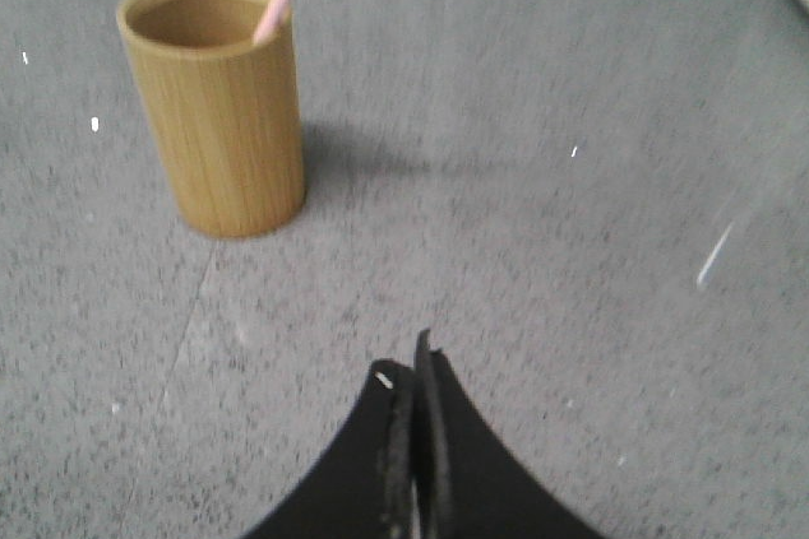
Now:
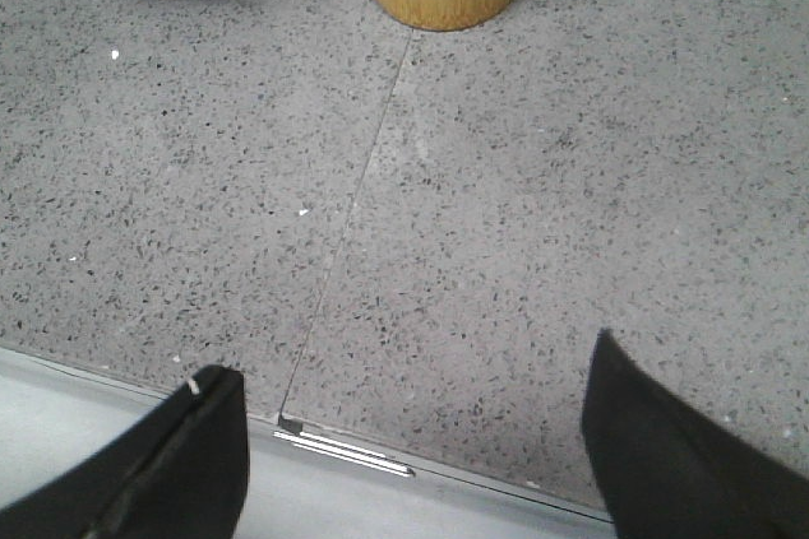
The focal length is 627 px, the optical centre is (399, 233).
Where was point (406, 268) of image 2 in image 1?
[215, 444]
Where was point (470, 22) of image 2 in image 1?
[263, 231]
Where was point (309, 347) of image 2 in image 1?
[122, 535]
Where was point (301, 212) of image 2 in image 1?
[114, 408]
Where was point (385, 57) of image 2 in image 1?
[192, 265]
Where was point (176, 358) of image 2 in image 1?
out of view
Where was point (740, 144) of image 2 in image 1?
[479, 303]
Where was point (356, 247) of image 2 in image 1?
[168, 433]
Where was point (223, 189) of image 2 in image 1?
[36, 397]
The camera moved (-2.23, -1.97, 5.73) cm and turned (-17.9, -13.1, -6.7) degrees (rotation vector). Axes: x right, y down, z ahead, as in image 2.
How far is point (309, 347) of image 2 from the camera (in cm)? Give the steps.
In image 1: (122, 535)
Lens distortion: small
Corrected for the turn = (122, 535) rotated by (17.9, 13.1, 6.7) degrees = (278, 286)
Disparity in y = 286 − 347 = -61 px
Pixels from centre = 286 − 233 = 53 px
Depth = (focal length × move down − pixels from centre × move ahead) ÷ disparity = (627 × (-1.97) − 53 × 5.73) ÷ (-61) = (-1235.19 − 303.69) ÷ (-61) = -1538.88 ÷ (-61) = 25.2 cm
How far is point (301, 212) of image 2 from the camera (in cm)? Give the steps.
In image 1: (114, 408)
Lens distortion: small
Corrected for the turn = (114, 408) rotated by (17.9, 13.1, 6.7) degrees = (274, 179)
Disparity in y = 179 − 212 = -33 px
Pixels from centre = 179 − 233 = -54 px
Depth = (focal length × move down − pixels from centre × move ahead) ÷ disparity = (627 × (-1.97) − (-54) × 5.73) ÷ (-33) = (-1235.19 − (-309.42)) ÷ (-33) = -925.77 ÷ (-33) = 28.1 cm
